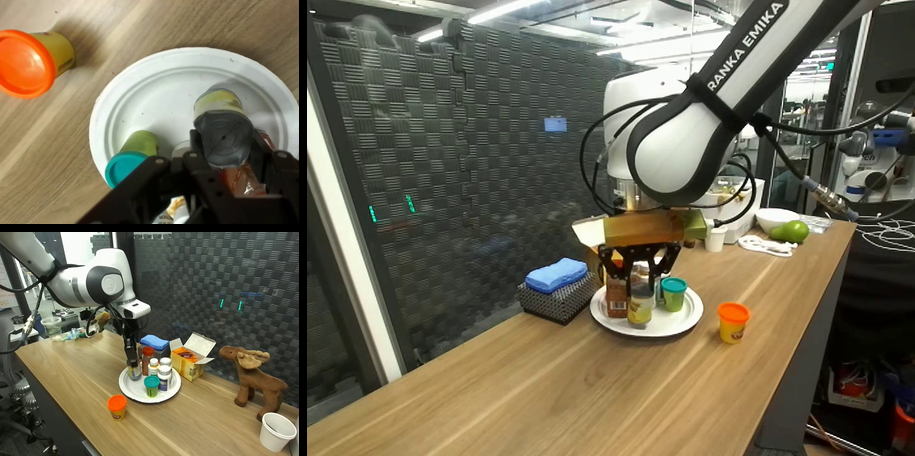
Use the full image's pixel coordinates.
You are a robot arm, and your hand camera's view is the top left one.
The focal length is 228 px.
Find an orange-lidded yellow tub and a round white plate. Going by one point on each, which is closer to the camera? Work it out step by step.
Orange-lidded yellow tub: pixel (29, 63), depth ~ 17.0 cm
Round white plate: pixel (163, 99), depth ~ 23.3 cm
Depths: 17.0 < 23.3
Answer: orange-lidded yellow tub
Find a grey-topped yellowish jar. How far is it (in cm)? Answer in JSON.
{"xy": [225, 130], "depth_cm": 15.8}
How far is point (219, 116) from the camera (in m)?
0.159
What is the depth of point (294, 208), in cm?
8.0
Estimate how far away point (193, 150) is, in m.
0.134
